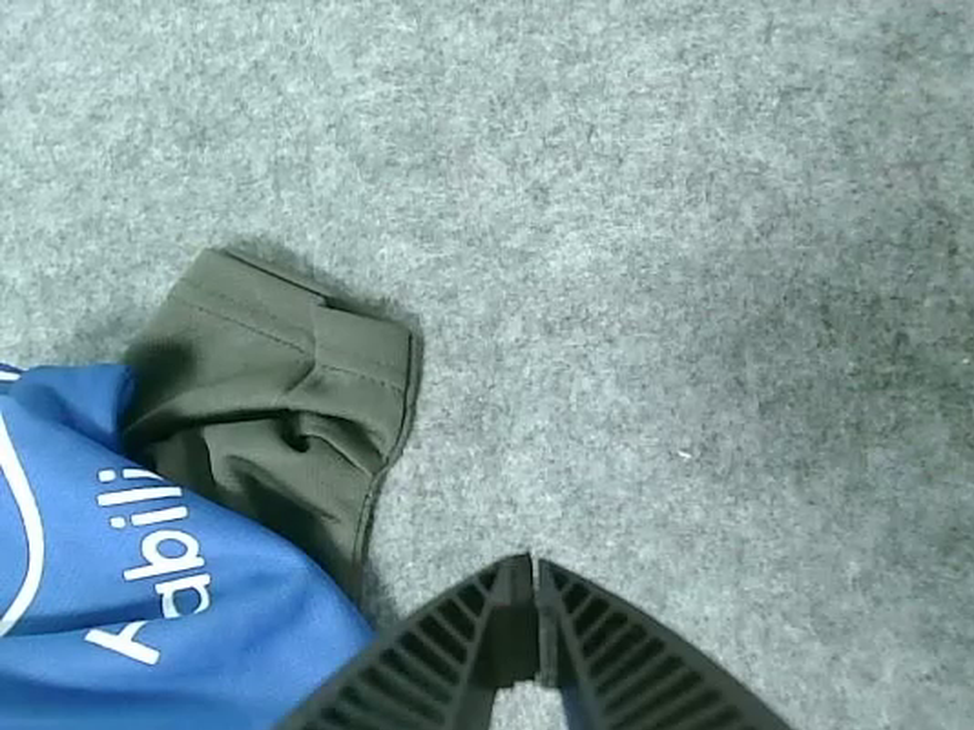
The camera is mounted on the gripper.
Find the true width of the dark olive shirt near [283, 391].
About 8.3 cm.
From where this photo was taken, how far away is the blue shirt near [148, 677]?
About 20.2 cm.
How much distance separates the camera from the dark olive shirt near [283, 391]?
About 22.4 cm.
